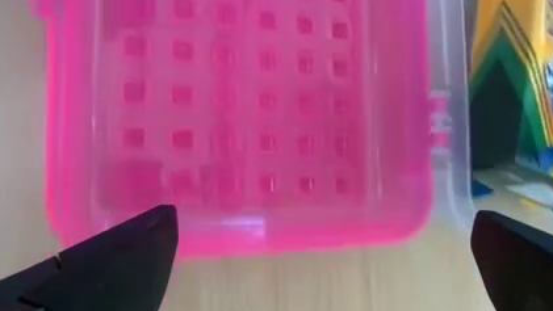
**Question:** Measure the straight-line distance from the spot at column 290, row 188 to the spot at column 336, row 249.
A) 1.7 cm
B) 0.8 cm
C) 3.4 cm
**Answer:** C)

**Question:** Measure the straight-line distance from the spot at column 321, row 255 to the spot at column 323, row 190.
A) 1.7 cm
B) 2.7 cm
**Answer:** B)

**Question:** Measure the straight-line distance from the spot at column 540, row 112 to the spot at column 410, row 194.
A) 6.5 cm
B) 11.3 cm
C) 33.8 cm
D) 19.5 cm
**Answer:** A)

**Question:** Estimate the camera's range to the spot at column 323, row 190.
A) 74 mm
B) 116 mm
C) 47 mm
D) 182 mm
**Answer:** D)

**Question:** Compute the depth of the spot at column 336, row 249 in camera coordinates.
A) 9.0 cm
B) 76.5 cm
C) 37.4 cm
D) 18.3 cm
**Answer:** D)

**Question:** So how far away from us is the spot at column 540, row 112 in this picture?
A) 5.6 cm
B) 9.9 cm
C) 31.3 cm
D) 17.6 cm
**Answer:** D)

